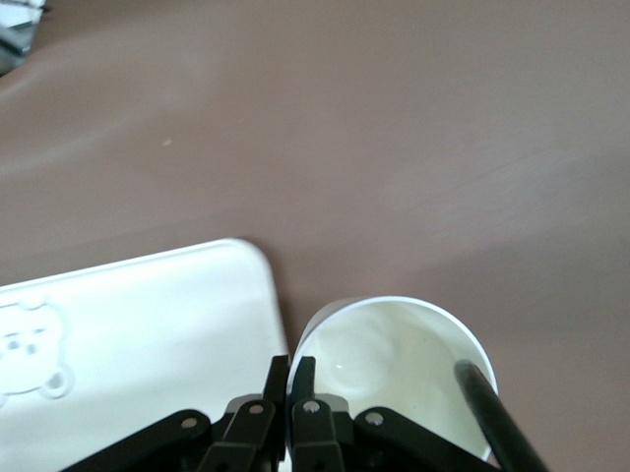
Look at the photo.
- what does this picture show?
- a black gripper at the rim of a white cup, next to a white tray with a bear design on a brownish surface.
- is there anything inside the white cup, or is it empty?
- it looks empty
- Could you estimate how far the tray at (148, 334) is from the camera?
- Roughly 31.3 cm.
- In this picture, how far from the camera is pixel (33, 139)?
- Depth: 32.5 cm.
- What's the depth of pixel (237, 457) in this frame?
- Depth: 8.8 cm.
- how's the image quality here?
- it's a bit soft and grainy, but the lighting is enough to make out the main things.
